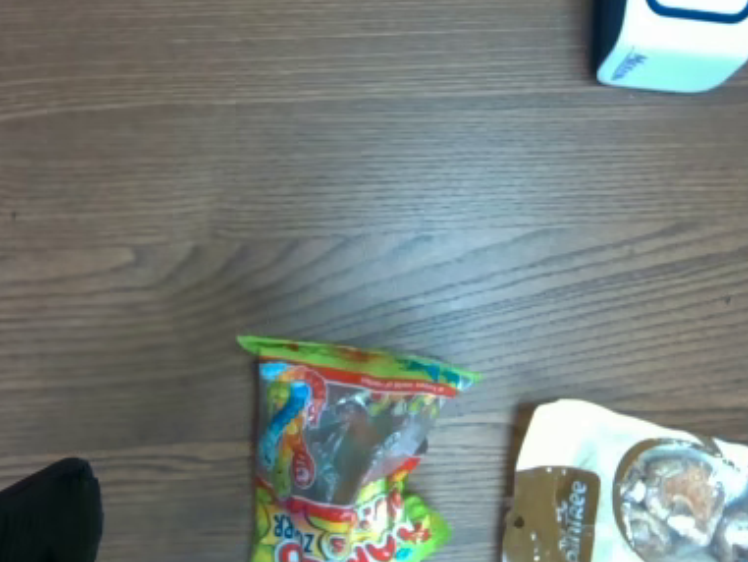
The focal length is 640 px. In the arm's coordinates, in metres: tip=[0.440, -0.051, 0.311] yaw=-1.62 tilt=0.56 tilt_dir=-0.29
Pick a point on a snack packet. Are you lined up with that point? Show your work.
Snack packet: pixel (352, 399)
Spot straight below the gripper: (353, 366)
Error right in the image ≈ 0.000 m
Error up in the image ≈ -0.018 m
Image right, in the arm's axes = (cos(yaw), sin(yaw)) = (cos(-1.62), sin(-1.62)) = (-0.049, -0.999)
Image up, in the arm's axes = (-sin(yaw), cos(yaw)) = (0.999, -0.049)
Move = error right · image right + error up · image up = 0.000 · (-0.049, -0.999) + (-0.018) · (0.999, -0.049) = (-0.018, 0.001) m
New position = tip + move = (0.440, -0.051) + (-0.018, 0.001) = (0.422, -0.050) m
Length of the move = √((-0.018)² + 0.001²) = 0.018 m
Lined up (within 0.02 m)? 0.018 < 0.02, so yes
